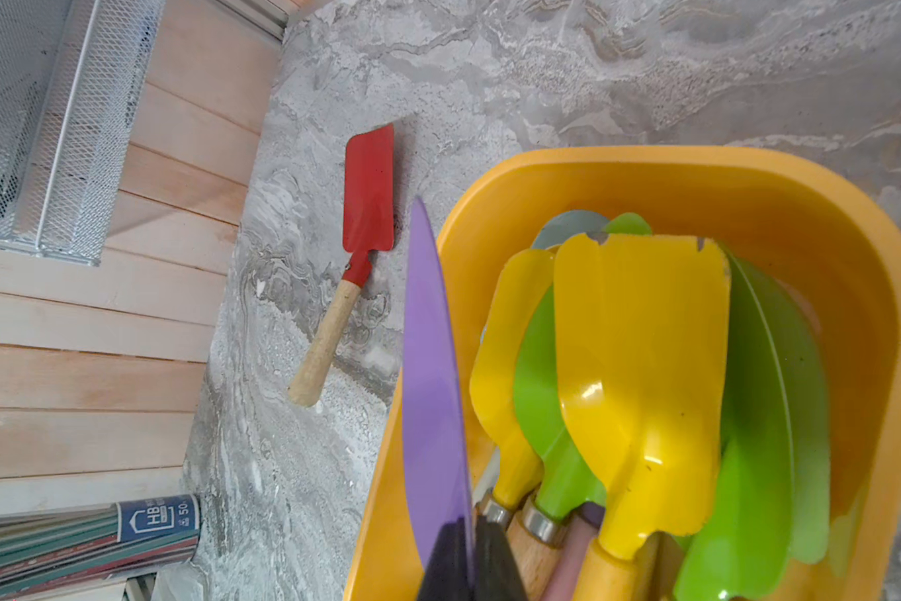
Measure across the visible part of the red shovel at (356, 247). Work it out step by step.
True size ≈ 17.9 cm
Edge pixels: (327, 372), (386, 125)
Apparent size = sqrt((386 - 327)^2 + (372 - 125)^2) = 254 px
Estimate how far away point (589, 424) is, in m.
0.15
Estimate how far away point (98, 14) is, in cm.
40.9
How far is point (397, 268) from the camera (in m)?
0.33
